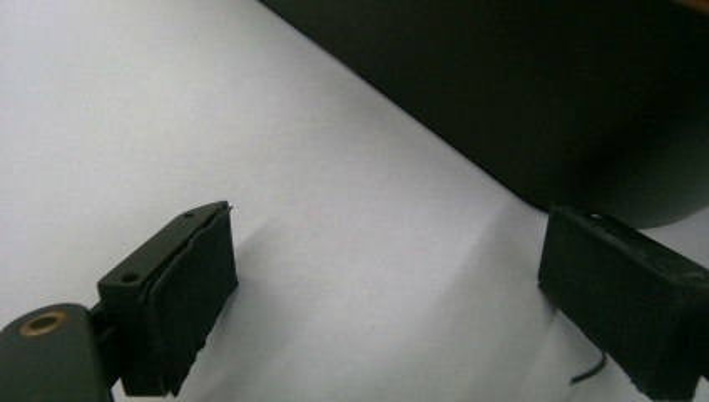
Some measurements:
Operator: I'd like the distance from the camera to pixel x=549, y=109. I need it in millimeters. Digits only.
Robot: 82
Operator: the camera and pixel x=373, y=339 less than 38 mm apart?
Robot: no
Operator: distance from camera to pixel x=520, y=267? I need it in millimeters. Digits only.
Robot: 100
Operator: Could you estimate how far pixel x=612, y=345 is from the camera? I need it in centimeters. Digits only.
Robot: 6.8
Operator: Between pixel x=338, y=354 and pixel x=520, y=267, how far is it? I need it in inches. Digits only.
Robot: 2.2
